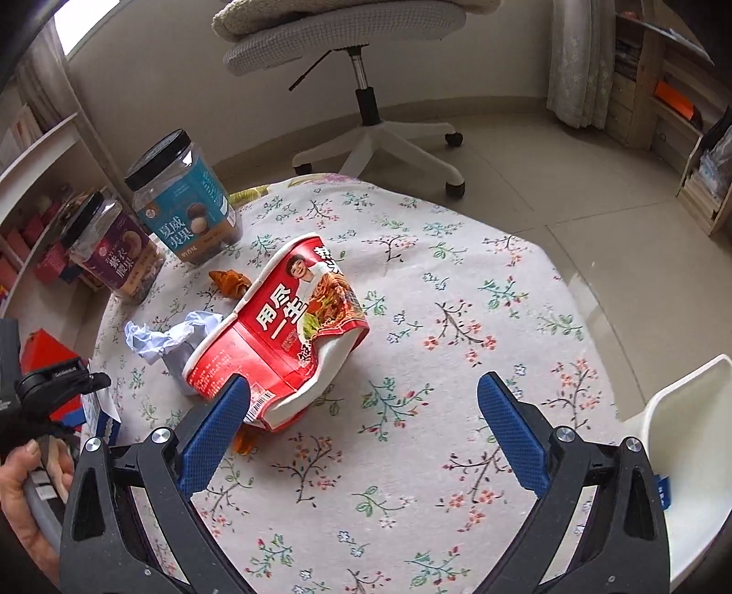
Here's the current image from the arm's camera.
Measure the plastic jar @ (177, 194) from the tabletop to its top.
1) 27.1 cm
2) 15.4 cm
2
